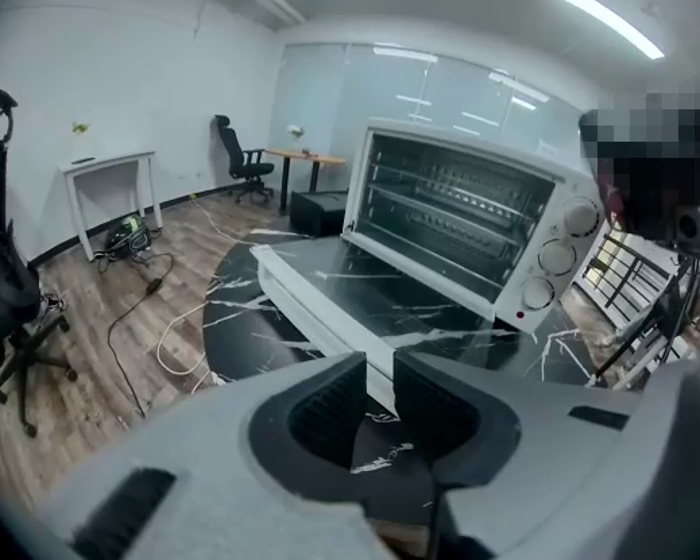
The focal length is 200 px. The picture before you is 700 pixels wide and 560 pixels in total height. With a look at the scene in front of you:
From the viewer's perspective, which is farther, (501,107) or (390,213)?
(501,107)

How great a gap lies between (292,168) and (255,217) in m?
1.237

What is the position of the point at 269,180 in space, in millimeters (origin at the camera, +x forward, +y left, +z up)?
(3061, 1385, 1618)

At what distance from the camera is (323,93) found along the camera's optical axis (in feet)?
7.026

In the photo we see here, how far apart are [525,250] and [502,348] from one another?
15.4 centimetres

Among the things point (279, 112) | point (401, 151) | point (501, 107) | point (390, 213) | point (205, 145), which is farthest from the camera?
point (279, 112)

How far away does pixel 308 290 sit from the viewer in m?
0.233

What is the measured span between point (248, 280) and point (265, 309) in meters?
0.072

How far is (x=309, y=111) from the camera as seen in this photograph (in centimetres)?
233.3

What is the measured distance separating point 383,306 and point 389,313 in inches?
0.59

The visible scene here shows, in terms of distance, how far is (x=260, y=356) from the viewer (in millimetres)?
215

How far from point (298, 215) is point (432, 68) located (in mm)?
2830

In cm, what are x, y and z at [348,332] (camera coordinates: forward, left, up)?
(19.6, 0.2, -5.1)

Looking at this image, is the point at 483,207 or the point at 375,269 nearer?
the point at 483,207

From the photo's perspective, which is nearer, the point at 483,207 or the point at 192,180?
the point at 483,207

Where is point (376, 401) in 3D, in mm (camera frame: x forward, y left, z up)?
(196, -25, -126)

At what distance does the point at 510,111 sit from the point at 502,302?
2900 mm

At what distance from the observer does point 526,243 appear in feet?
0.738

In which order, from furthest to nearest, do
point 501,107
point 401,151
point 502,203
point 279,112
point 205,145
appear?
point 279,112 → point 205,145 → point 501,107 → point 401,151 → point 502,203

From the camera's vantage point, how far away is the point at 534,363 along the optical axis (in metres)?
0.232

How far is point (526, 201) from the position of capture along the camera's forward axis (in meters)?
0.207

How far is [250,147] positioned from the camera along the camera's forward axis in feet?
8.933

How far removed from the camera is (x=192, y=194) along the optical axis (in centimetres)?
227.4
